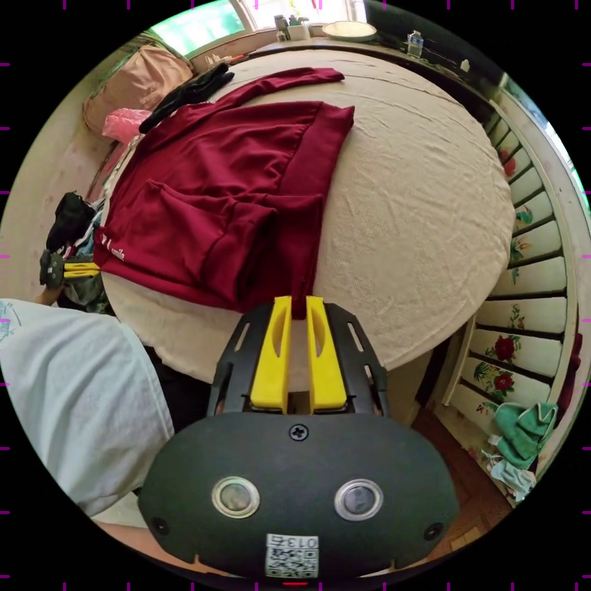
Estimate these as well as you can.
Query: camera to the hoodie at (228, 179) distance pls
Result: Approximately 19.1 cm.
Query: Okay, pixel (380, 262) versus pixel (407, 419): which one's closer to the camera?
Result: Pixel (380, 262) is closest.
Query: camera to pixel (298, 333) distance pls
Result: 18.0 cm.
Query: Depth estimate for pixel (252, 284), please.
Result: Roughly 18.3 cm.
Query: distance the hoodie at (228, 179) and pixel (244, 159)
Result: That's roughly 3.8 cm.
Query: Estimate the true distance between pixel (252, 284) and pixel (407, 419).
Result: roughly 116.7 cm
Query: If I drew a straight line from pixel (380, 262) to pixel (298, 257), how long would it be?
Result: It's about 8.8 cm.
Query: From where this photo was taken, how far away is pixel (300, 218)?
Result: 16.6 cm from the camera.
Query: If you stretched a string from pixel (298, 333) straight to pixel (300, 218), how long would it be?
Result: It's about 12.0 cm.
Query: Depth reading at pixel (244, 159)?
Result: 18.8 cm, roughly.
